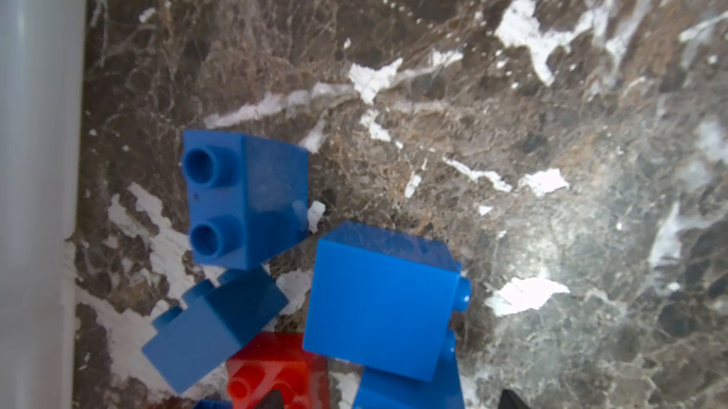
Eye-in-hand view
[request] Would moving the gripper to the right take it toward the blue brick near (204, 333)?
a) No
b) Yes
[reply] a
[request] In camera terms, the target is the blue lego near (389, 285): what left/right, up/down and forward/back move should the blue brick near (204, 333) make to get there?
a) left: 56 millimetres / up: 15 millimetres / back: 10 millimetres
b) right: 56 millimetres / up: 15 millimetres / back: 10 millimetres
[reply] b
